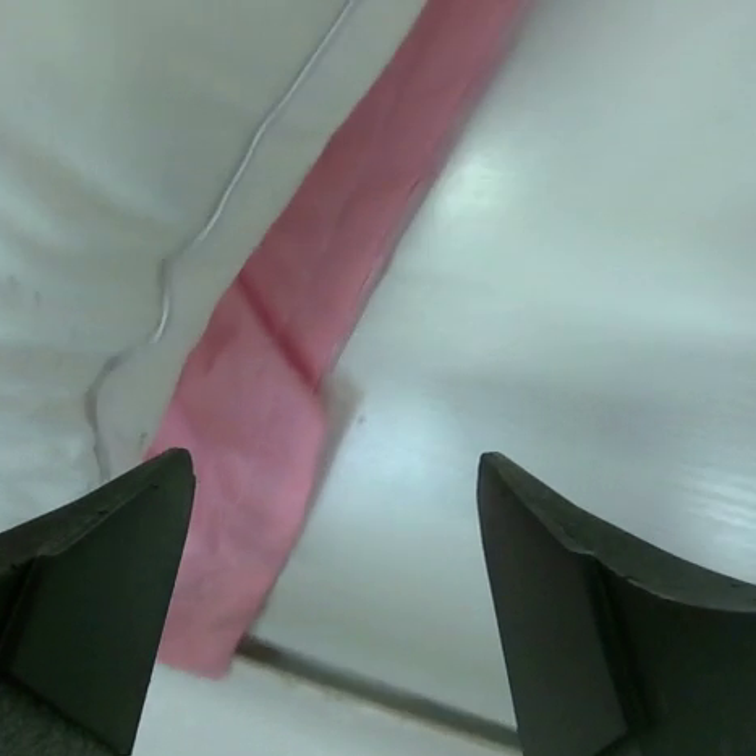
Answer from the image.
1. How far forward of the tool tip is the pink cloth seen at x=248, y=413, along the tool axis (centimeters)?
Around 9.7 centimeters forward.
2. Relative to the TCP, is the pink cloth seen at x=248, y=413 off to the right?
no
